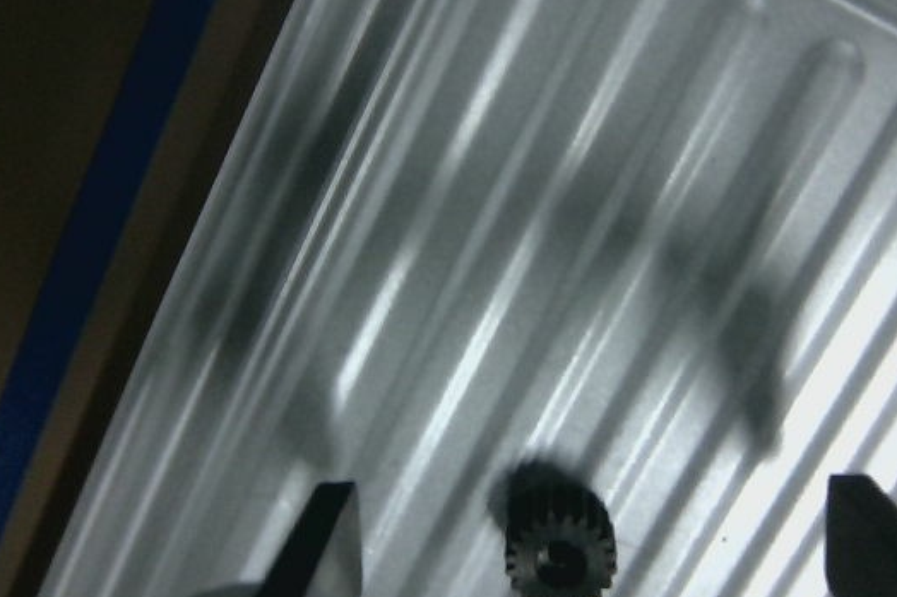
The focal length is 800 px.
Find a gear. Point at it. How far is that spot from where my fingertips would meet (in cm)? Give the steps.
Where the fingertips would meet: at (587, 498), depth: about 16.0 cm
Gear: at (562, 546), depth: about 15.4 cm
Ahead = object depth - fingertip depth = 15.4 - 16.0 = -0.6 cm
Right of the fingertips: about -0.5 cm
Down from the fingertips: about 0.7 cm
Total distance = sqrt(ahead^2 + right^2 + down^2) = sqrt((-0.6)^2 + (-0.5)^2 + 0.7^2) = 1.0 cm
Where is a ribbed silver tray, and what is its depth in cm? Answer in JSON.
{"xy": [649, 170], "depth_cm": 15.1}
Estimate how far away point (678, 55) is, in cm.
14.7
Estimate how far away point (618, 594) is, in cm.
16.6
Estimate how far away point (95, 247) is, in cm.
15.2
